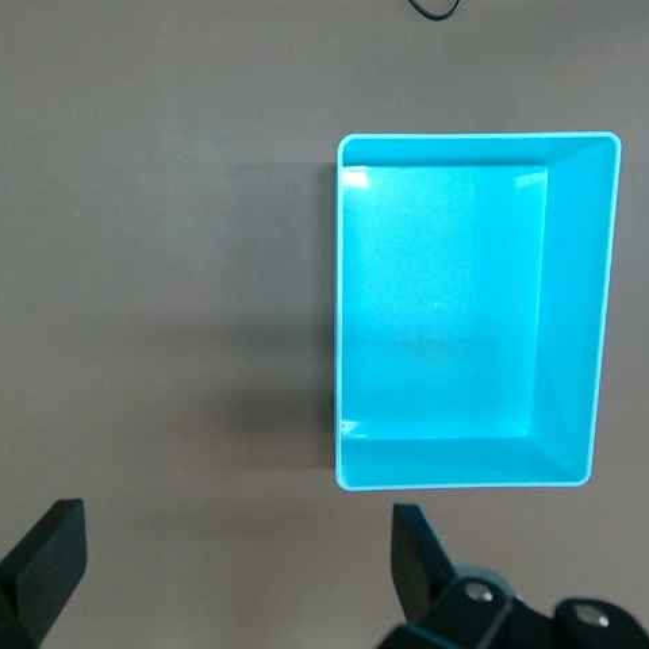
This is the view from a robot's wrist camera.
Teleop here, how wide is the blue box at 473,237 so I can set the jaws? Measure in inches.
9.7 inches.
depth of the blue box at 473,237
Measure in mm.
546 millimeters.
